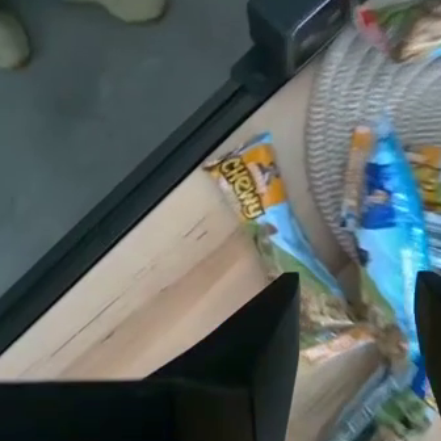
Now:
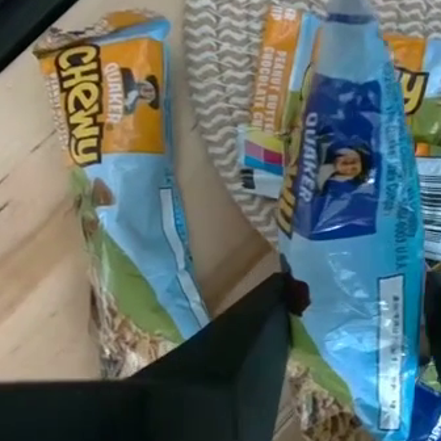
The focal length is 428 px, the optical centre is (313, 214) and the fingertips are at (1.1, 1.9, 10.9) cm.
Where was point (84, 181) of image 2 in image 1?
[256, 225]
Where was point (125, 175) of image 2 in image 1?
[279, 217]
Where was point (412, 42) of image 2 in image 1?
[435, 150]
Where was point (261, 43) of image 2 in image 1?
[351, 145]
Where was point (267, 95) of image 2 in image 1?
[353, 174]
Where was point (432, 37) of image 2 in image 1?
out of view
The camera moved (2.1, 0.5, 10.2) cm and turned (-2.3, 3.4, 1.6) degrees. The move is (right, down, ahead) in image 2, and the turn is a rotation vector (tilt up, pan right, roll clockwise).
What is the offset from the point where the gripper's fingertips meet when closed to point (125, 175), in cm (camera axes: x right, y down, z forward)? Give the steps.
Match in image 1: (279, 217)
Lens distortion: small
With the camera's turn undone = (279, 217) rotated by (2.3, -3.4, -1.6) degrees = (253, 201)
Shift in x = 253 - 125 = 128 px
Pixels from centre = 253 - 313 = -60 px
Depth = (focal length * move right - pixels from centre * move ahead) / shift = (428 * 2.1 - (-60) * 10.2) / 128 = (898.8 - (-612)) / 128 = 1510.8 / 128 = 11.8 cm
Right of the camera = (x - centre x) * depth / focal length = (125 - 313) * 11.8 / 428 = -5.2 cm
Down from the camera = (y - centre y) * depth / focal length = (175 - 214) * 11.8 / 428 = -1.1 cm
Offset = (right, down, depth) - fingertips = (-5.2, -1.1, 11.8) - (1.1, 1.9, 10.9) = (-6.3, -3.0, 0.9) cm
Is that point where the fingertips would close? no
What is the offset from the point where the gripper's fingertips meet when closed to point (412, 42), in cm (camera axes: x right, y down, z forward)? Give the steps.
Match in image 1: (435, 150)
Lens distortion: small
With the camera's turn undone = (435, 150) rotated by (2.3, -3.4, -1.6) degrees = (407, 130)
Shift in y = 130 - 42 = 88 px
Pixels from centre = 130 - 214 = -84 px
Depth = (focal length * move down - pixels from centre * move ahead) / shift = (428 * 0.5 - (-84) * 10.2) / 88 = (214 - (-856.8)) / 88 = 1070.8 / 88 = 12.2 cm
Right of the camera = (x - centre x) * depth / focal length = (412 - 313) * 12.2 / 428 = 2.8 cm
Down from the camera = (y - centre y) * depth / focal length = (42 - 214) * 12.2 / 428 = -4.9 cm
Offset = (right, down, depth) - fingertips = (2.8, -4.9, 12.2) - (1.1, 1.9, 10.9) = (1.7, -6.8, 1.3) cm
Is that point where the fingertips would close? no
